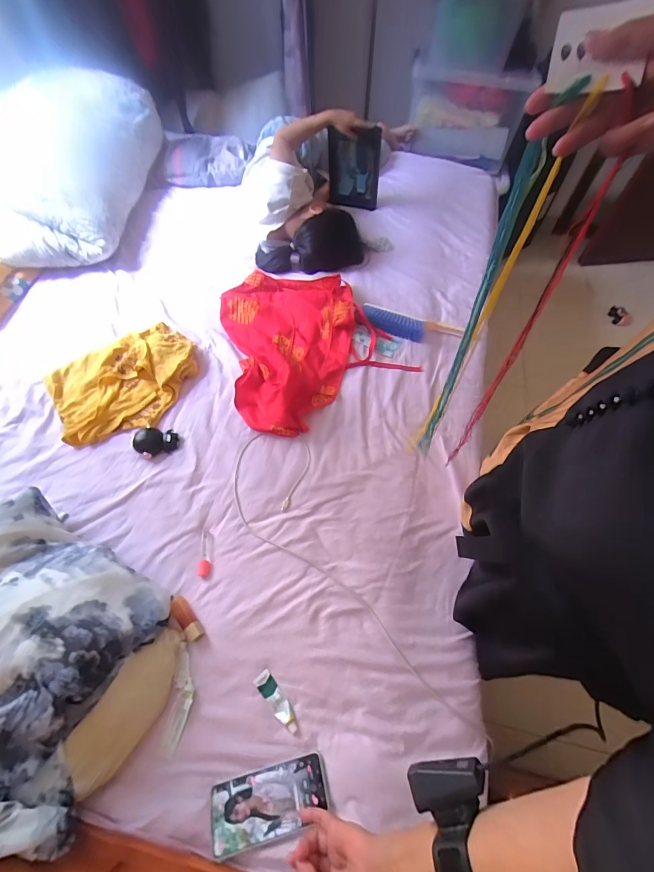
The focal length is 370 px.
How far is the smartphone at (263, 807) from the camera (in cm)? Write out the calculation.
Edge pixels: (210, 825), (328, 786)
Physical size across the line of sight ≈ 17.7 cm
Size in pixels = √((328 - 210)² + (825 - 786)²) = 124 px
Distance = focal length × physical size / size in pixels = 370 × 17.7 / 124 = 52.8 cm
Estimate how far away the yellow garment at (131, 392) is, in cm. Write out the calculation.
Edge pixels: (56, 411), (198, 360)
Physical size across the line of sight ≈ 37.0 cm
Size in pixels = √((198 - 56)² + (411 - 360)²) = 151 px
Distance = focal length × physical size / size in pixels = 370 × 37.0 / 151 = 90.7 cm
